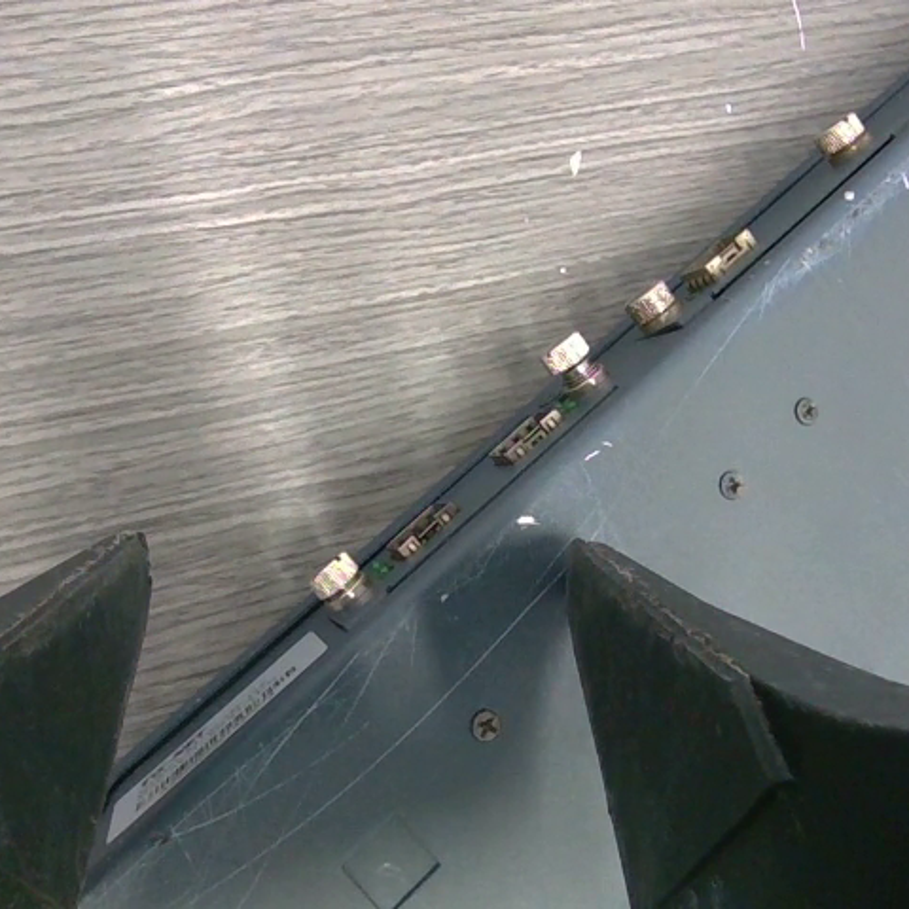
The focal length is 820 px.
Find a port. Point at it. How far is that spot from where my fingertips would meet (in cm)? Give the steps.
Where the fingertips would meet: at (356, 558), depth ≈ 14.9 cm
Port: at (427, 525), depth ≈ 16.7 cm
Forward = object depth − fingertip depth = 16.7 − 14.9 = 1.8 cm
Right of the fingertips ≈ 1.4 cm
Down from the fingertips ≈ -0.5 cm
Straight-line distance = √(forward² + right² + down²) = √(1.8² + 1.4² + (-0.5)²) = 2.3 cm
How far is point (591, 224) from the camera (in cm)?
20.5
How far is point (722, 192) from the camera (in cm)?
21.4
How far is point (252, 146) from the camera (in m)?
0.187
